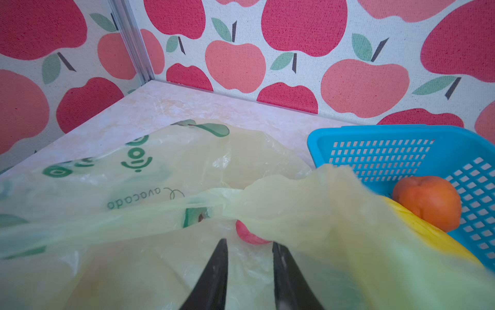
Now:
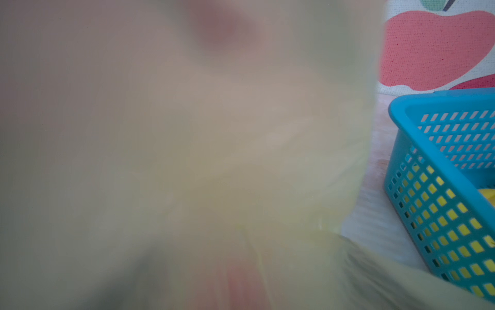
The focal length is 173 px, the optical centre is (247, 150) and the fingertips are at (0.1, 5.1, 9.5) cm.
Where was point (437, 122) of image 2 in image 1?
[344, 147]
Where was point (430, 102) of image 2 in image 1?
[339, 133]
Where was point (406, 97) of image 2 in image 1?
[320, 129]
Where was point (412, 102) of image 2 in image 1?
[325, 134]
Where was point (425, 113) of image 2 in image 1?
[335, 141]
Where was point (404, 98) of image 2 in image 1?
[318, 130]
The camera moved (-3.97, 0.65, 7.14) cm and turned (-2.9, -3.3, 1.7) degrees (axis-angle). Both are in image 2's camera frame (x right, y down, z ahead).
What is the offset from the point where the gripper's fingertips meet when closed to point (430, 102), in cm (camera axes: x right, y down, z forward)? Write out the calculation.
Match in image 1: (339, 133)
Lens distortion: small
Corrected for the turn = (339, 133) rotated by (2.9, 3.3, -1.7) degrees = (352, 120)
Parallax in x = 352 − 430 = -78 px
Pixels from centre = 352 − 247 = 105 px
Depth = (focal length × move right − pixels from centre × move ahead) ÷ parallax = (173 × (-3.97) − 105 × 7.14) ÷ (-78) = (-686.81 − 749.7) ÷ (-78) = -1436.51 ÷ (-78) = 18.4 cm
Right of the camera ≈ 19.4 cm
Down from the camera ≈ -4.8 cm
From the fingertips = (right, down, depth) − fingertips = (19.4, -4.8, 18.4) − (0.1, 5.1, 9.5) = (19.3, -9.9, 8.9) cm
Between the fingers? no
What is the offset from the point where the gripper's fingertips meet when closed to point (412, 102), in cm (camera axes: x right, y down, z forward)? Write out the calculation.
Match in image 1: (325, 134)
Lens distortion: small
Corrected for the turn = (325, 134) rotated by (2.9, 3.3, -1.7) degrees = (337, 122)
Parallax in x = 337 − 412 = -75 px
Pixels from centre = 337 − 247 = 90 px
Depth = (focal length × move right − pixels from centre × move ahead) ÷ parallax = (173 × (-3.97) − 90 × 7.14) ÷ (-75) = (-686.81 − 642.6) ÷ (-75) = -1329.41 ÷ (-75) = 17.7 cm
Right of the camera ≈ 16.9 cm
Down from the camera ≈ -4.5 cm
From the fingertips = (right, down, depth) − fingertips = (16.9, -4.5, 17.7) − (0.1, 5.1, 9.5) = (16.8, -9.6, 8.2) cm
Between the fingers? no
